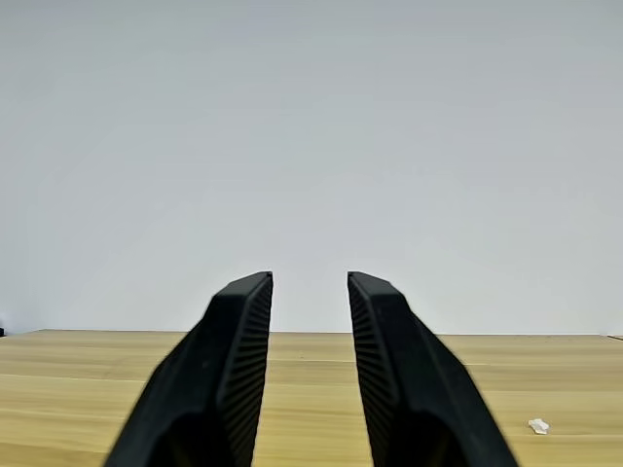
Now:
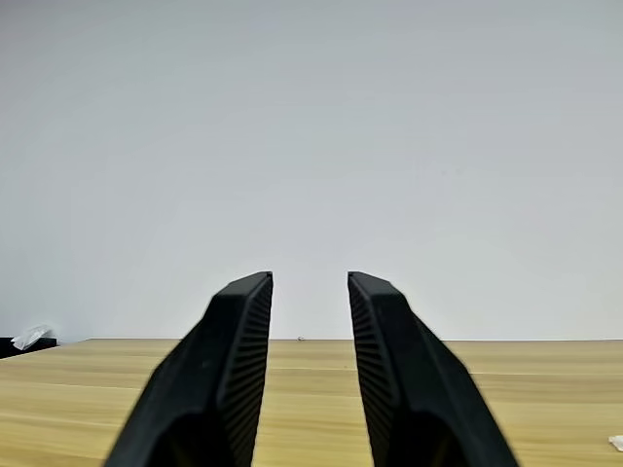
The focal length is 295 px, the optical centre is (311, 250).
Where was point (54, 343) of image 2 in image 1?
[2, 333]
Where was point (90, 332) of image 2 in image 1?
[42, 322]
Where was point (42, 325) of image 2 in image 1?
out of view
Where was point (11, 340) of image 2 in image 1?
out of view
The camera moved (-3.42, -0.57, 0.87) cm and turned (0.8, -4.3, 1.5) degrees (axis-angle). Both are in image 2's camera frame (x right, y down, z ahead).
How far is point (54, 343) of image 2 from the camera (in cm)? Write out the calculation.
Same point in image 1: (2, 333)
Lens distortion: small
Without the rotation = (2, 333) rotated by (-0.8, 4.3, -1.5) degrees = (46, 339)
Disparity in x = 46 − 54 = -8 px, too small to triangulate
Estimated depth ≈ 83.6 cm
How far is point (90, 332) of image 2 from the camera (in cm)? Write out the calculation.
Same point in image 1: (42, 322)
Lens distortion: small
Without the rotation = (42, 322) rotated by (-0.8, 4.3, -1.5) degrees = (81, 328)
Disparity in x = 81 − 90 = -9 px, too small to triangulate
Estimated depth ≈ 80.5 cm
